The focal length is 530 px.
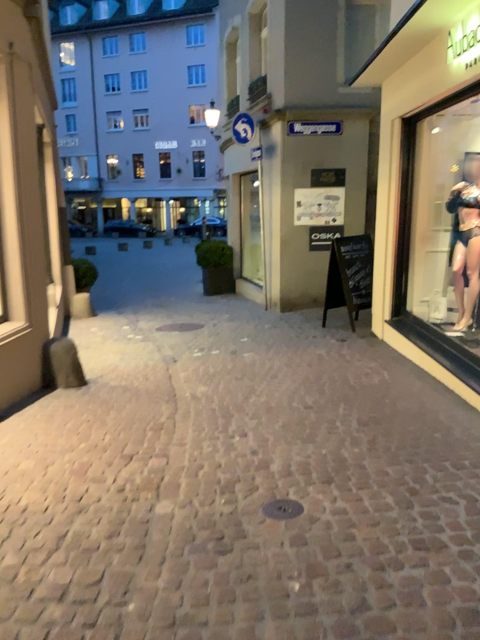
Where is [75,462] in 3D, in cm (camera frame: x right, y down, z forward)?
(-99, 90, 322)

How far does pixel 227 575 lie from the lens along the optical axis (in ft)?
6.99

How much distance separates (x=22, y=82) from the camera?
4.43m

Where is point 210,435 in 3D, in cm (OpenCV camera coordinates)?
(-20, 84, 367)

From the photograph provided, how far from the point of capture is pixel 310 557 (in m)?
2.23

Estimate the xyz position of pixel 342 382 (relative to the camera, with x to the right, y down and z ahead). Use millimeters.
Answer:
(912, 613, 4711)

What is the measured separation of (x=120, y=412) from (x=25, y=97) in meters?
2.73

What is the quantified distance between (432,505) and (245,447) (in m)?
1.23

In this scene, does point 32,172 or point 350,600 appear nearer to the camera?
point 350,600

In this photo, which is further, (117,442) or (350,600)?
(117,442)

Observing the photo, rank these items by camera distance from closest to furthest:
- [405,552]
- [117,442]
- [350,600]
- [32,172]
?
[350,600] < [405,552] < [117,442] < [32,172]

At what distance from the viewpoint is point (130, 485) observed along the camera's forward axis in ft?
9.66

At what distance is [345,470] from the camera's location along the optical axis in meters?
3.04

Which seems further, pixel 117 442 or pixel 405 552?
pixel 117 442

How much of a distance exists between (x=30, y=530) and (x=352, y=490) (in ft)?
5.23

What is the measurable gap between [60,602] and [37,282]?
3165mm

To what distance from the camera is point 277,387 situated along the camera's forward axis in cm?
464

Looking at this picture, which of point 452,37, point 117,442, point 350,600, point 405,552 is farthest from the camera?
point 452,37

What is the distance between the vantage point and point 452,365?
15.4 ft

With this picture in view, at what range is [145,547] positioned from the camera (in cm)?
234

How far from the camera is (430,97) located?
4555 millimetres

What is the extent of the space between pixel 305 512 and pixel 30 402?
9.04 feet

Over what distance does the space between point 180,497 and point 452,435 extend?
1826mm
